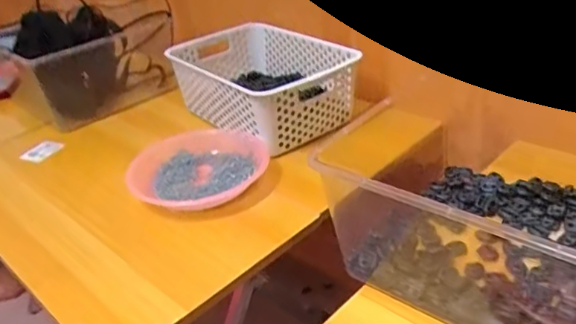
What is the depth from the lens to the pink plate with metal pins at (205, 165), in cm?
74.4
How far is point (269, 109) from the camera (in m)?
0.82
